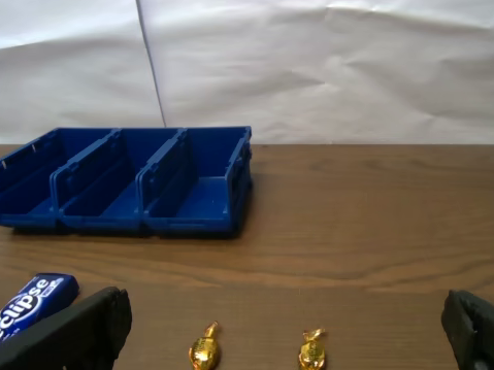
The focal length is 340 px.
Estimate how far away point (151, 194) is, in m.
0.37
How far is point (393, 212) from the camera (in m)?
0.43
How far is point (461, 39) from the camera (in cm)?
50.3
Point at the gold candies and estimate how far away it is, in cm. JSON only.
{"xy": [206, 348], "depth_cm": 26.1}
